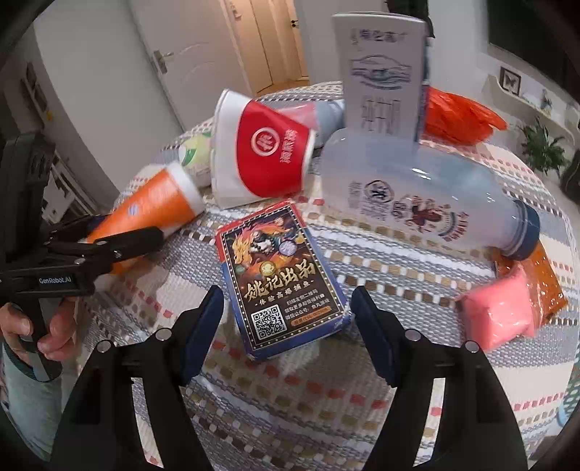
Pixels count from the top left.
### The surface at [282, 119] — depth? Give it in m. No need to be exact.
0.14 m

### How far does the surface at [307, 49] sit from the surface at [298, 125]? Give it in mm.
1720 mm

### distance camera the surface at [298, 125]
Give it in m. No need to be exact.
0.14 m

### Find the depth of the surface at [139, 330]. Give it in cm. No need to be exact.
14 cm

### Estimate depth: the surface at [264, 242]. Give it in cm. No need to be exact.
13 cm

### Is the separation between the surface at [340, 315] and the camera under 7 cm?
nope

